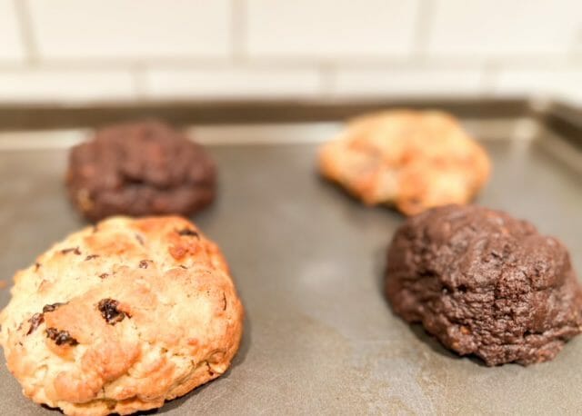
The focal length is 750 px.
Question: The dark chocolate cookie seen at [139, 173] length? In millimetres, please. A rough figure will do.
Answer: 82 millimeters

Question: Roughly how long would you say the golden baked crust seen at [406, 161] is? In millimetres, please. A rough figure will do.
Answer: 99 millimeters

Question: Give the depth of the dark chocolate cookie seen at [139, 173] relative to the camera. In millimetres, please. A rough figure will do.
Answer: 408 millimeters

